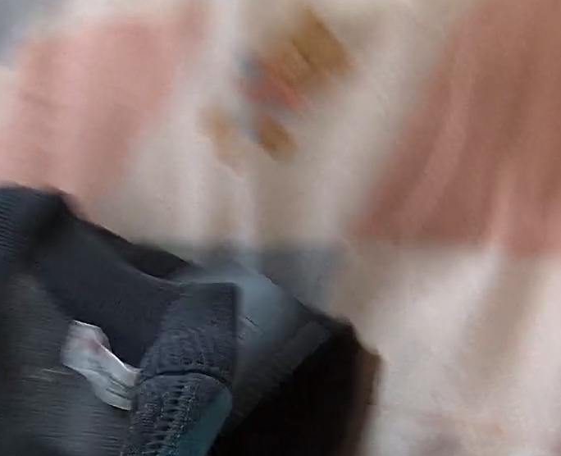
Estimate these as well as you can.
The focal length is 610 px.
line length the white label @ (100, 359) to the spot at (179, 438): 11.2 cm.
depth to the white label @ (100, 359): 20.4 cm.
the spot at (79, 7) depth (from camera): 33.4 cm.
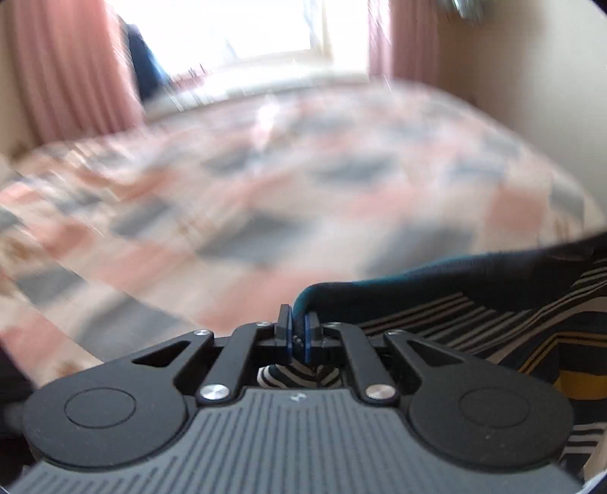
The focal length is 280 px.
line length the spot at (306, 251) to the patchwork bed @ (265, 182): 21.4 cm.
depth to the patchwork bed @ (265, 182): 59.3 cm.
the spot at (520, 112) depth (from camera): 125.3 cm.
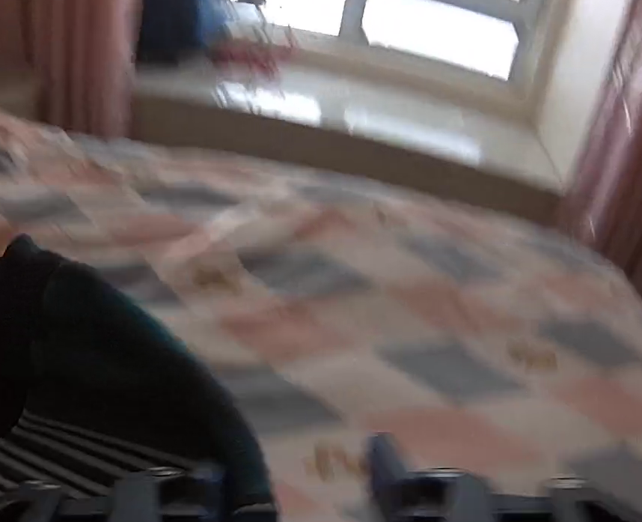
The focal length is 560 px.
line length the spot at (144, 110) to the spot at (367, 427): 143.9 cm.
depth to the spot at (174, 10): 191.1 cm.
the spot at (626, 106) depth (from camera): 138.3 cm.
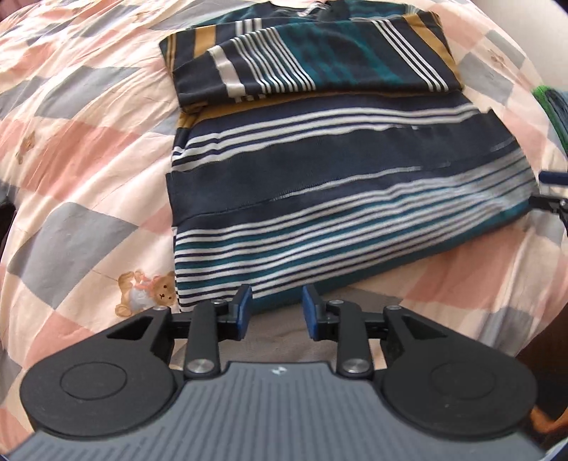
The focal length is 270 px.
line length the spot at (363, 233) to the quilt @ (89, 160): 31.8 cm.
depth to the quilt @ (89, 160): 25.6 cm.
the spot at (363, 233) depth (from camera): 21.1 cm.
